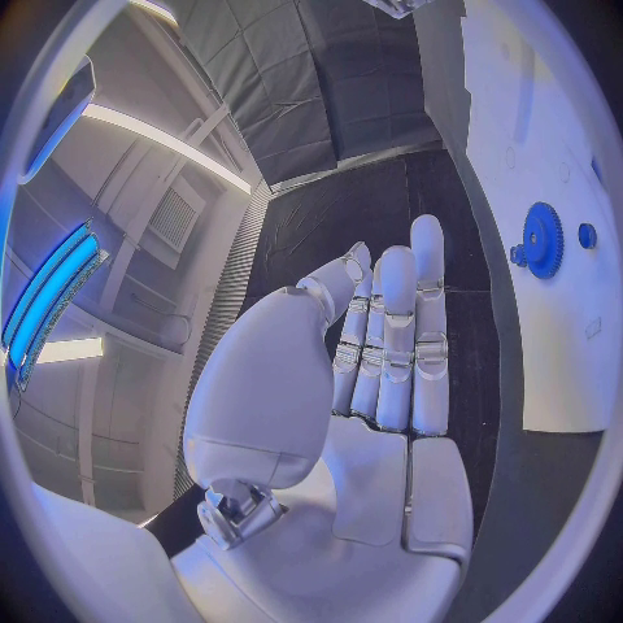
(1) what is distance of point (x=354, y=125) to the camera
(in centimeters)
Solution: 91.1
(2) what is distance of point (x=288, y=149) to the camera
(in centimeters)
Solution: 111.9
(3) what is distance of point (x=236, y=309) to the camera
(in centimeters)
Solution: 114.7
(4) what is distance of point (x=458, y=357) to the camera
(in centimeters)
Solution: 57.0
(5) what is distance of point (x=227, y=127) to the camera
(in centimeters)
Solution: 183.0
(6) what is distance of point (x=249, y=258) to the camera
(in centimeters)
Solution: 127.2
